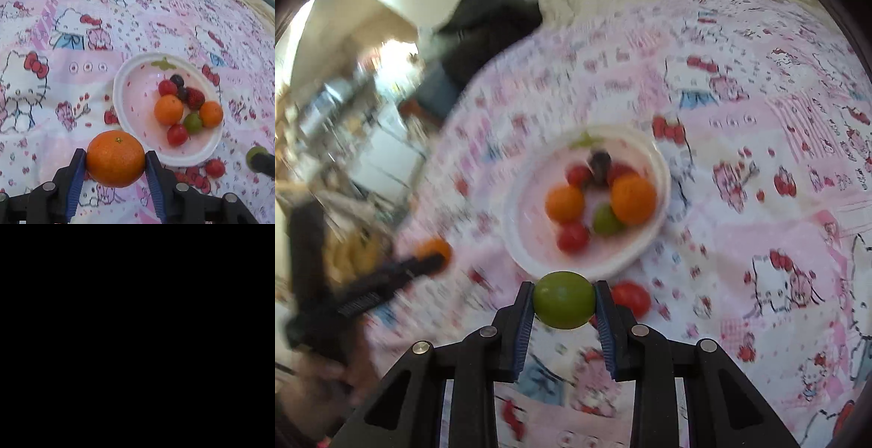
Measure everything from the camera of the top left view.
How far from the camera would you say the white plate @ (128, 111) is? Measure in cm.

24.9 centimeters.

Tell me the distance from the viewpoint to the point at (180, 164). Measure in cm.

21.7 centimeters.

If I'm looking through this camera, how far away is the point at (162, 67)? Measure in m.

0.305 meters.

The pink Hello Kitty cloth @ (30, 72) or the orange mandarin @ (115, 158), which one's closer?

The orange mandarin.

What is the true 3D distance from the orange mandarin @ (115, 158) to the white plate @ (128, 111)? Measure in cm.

15.0 centimeters.

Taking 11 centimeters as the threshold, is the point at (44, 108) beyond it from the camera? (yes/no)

Yes.

